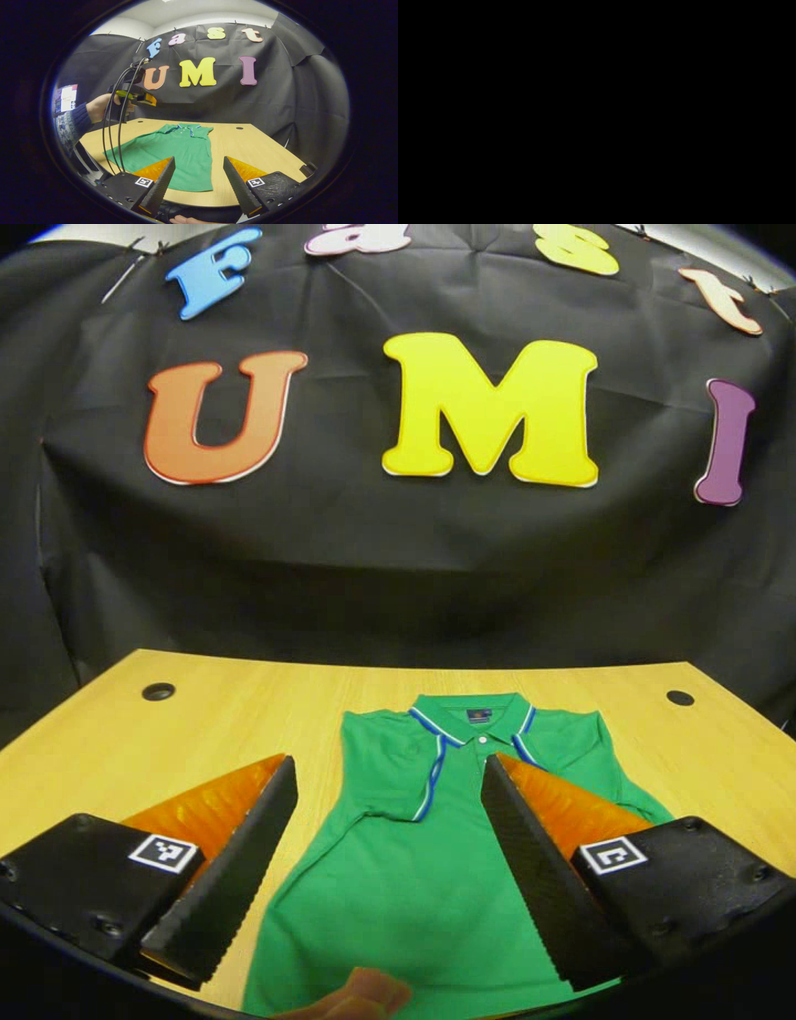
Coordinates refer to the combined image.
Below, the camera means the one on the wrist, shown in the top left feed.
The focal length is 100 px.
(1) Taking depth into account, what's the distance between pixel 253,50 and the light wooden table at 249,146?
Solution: 36.4 in
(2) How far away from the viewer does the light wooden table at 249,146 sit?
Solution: 15.5 in
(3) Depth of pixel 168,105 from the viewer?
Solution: 36.4 in
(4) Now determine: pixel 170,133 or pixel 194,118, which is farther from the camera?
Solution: pixel 194,118
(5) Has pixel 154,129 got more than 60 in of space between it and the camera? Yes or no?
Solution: no
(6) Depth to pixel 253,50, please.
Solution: 25.4 in
